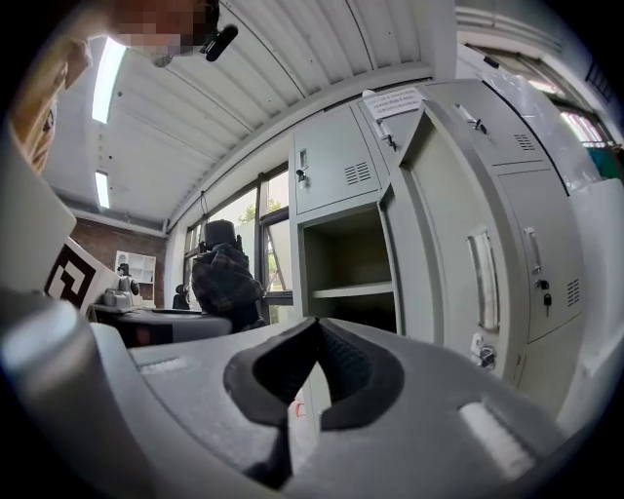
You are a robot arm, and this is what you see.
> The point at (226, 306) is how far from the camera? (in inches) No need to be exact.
5
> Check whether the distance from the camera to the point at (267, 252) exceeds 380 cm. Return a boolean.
false
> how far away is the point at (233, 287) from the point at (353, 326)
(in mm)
114
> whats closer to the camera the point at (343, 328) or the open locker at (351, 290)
point at (343, 328)
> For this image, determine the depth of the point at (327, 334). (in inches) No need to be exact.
4
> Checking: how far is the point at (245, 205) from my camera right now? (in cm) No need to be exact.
202
